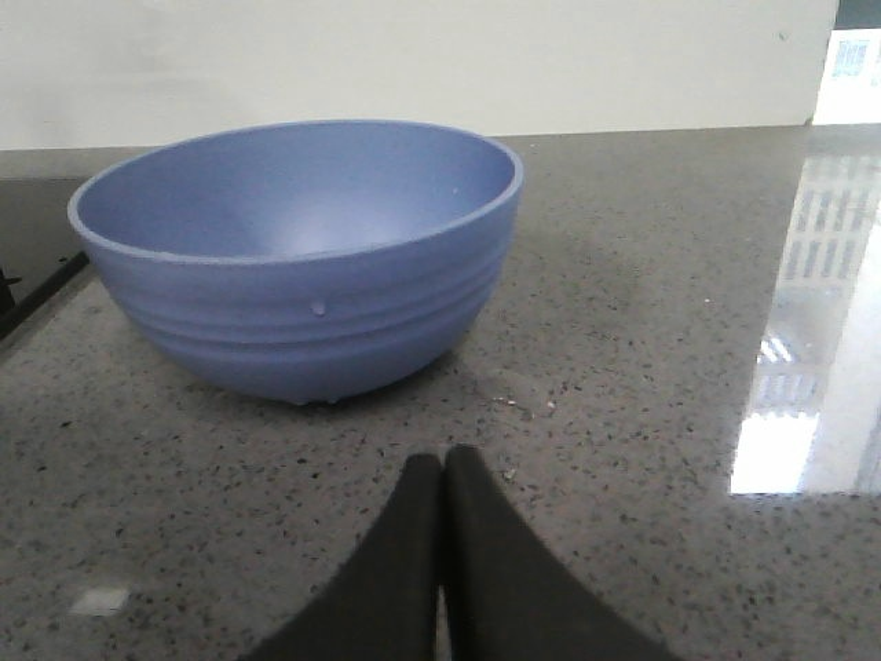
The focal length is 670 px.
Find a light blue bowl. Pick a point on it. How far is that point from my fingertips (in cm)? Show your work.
Where the fingertips would meet: pixel (449, 499), depth ≈ 11.7 cm
Light blue bowl: pixel (304, 262), depth ≈ 17.0 cm
Ahead = object depth - fingertip depth = 17.0 - 11.7 = 5.3 cm
Right of the fingertips ≈ -3.6 cm
Down from the fingertips ≈ -4.5 cm
Straight-line distance = sqrt(ahead^2 + right^2 + down^2) = sqrt(5.3^2 + (-3.6)^2 + (-4.5)^2) = 7.8 cm
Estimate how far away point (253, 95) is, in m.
0.541
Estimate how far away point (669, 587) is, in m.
0.171
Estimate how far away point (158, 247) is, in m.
0.263
